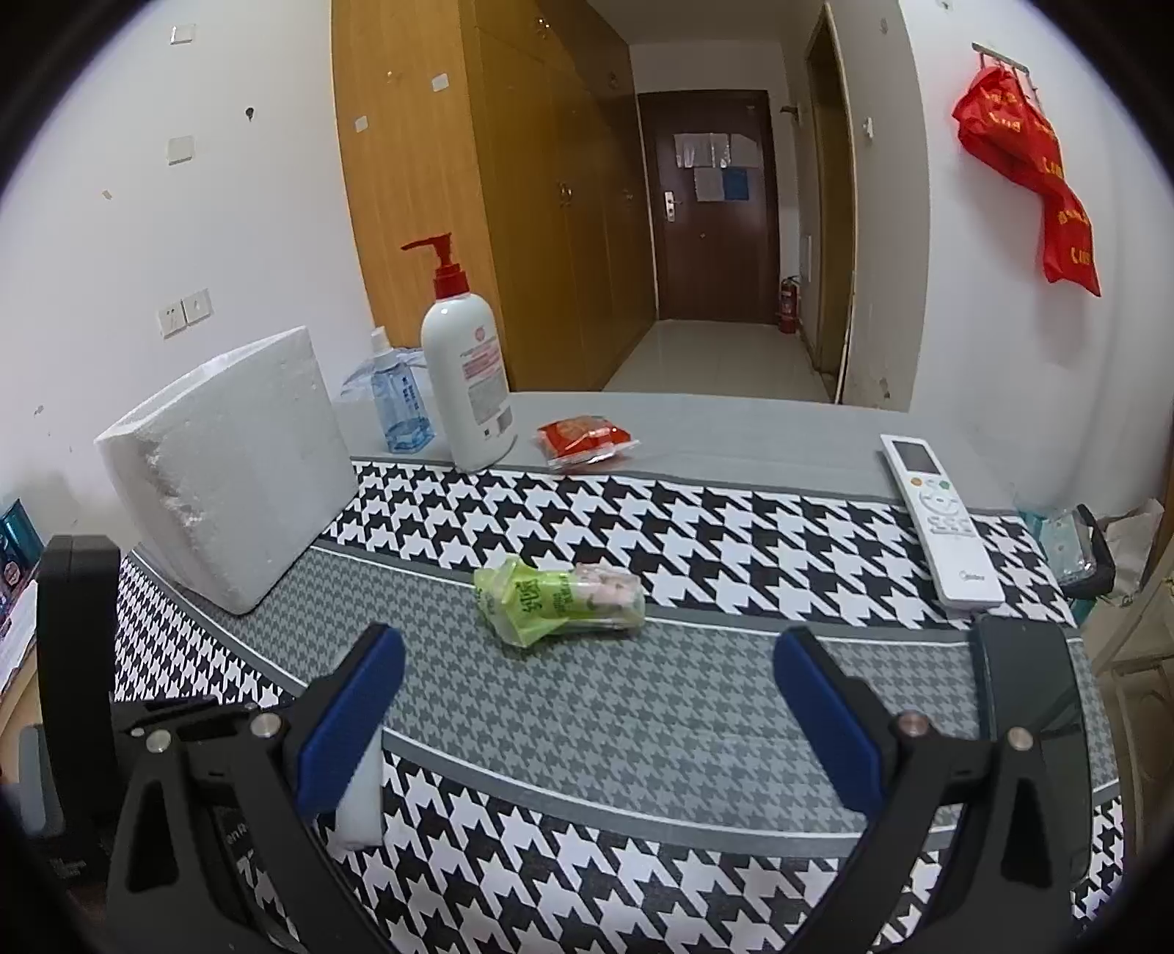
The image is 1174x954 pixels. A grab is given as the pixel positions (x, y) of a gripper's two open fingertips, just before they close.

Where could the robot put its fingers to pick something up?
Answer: [[539, 465], [648, 449]]

